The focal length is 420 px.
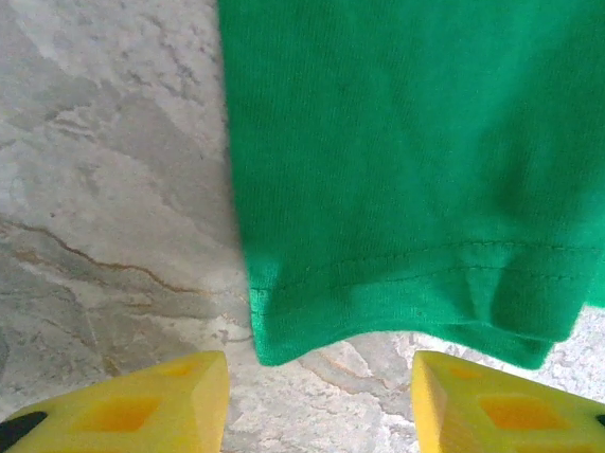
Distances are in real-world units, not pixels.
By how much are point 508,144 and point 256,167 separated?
0.192 ft

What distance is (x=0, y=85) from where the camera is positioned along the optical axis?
66mm

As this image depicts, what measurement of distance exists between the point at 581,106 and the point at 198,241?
0.09m

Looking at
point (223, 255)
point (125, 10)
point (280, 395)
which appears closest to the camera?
point (125, 10)

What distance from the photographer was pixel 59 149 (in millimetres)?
73

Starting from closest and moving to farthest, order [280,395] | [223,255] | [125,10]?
1. [125,10]
2. [223,255]
3. [280,395]

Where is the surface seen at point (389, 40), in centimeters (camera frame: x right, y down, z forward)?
(1.7, -3.6, 8.0)

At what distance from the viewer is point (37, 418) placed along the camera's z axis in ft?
0.21

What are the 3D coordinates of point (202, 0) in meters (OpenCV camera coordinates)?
(-0.017, -0.038, 0.070)

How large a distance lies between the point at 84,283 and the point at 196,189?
0.03 meters

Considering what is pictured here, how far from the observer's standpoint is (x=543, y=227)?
9.3 cm

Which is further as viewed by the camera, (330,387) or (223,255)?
(330,387)

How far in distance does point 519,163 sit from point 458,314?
0.04 meters

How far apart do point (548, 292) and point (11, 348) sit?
0.11m

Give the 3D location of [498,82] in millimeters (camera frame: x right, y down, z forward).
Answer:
(43, -32, 89)

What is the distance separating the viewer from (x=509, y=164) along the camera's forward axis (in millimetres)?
95

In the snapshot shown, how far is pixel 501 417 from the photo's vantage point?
7.2 centimetres

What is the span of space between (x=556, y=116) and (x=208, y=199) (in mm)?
79

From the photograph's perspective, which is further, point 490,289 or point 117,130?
point 490,289

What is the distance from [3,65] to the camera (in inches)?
2.57

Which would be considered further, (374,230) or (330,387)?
(330,387)

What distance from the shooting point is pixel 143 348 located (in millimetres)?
95

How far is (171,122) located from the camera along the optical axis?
76 mm
